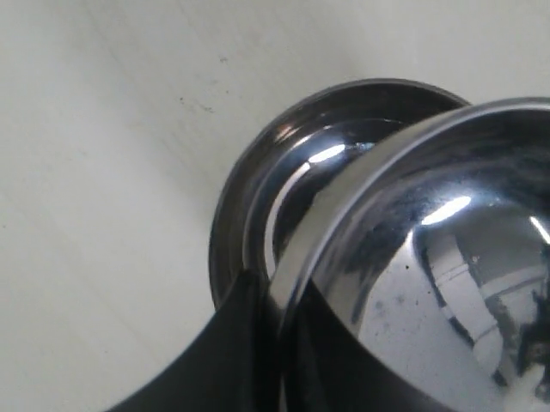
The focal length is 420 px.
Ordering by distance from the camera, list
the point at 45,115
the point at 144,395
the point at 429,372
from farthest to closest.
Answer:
the point at 45,115 > the point at 429,372 > the point at 144,395

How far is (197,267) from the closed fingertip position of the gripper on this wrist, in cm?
10.9

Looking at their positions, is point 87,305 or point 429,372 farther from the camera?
point 87,305

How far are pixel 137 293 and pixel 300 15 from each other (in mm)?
168

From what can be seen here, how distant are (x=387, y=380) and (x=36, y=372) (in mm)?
206

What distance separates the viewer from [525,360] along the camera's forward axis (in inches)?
6.02

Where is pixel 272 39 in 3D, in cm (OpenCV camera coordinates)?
(-0.1, -7.8, 22.3)

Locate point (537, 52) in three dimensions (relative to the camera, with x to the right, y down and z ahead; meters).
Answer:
(0.149, -0.077, 0.242)

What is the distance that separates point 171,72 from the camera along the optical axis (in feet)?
0.71

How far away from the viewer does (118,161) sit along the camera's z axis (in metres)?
0.21

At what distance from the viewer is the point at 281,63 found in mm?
224

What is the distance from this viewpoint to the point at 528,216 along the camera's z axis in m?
0.16

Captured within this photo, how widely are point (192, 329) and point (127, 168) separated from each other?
0.09 metres

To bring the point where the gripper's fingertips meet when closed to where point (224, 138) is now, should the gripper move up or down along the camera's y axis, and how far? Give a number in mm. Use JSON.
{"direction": "up", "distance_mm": 58}

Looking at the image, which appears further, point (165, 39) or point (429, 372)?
point (165, 39)

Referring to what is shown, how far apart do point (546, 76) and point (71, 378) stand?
0.30 meters

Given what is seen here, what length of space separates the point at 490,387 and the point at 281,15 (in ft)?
0.62

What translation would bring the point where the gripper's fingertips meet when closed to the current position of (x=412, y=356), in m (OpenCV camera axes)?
(0.047, 0.025, 0.023)

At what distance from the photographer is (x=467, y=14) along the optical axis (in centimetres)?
23.6

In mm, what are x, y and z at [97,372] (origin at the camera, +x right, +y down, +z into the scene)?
(-89, 92, 215)

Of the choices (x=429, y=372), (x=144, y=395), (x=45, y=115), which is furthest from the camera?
(x=45, y=115)

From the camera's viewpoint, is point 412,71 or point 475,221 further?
point 412,71

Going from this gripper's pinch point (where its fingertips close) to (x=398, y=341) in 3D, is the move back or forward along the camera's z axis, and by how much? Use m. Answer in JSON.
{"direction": "forward", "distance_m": 0.023}

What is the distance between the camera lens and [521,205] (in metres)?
0.16

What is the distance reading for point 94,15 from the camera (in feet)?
0.69

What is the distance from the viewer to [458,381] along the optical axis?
0.15m
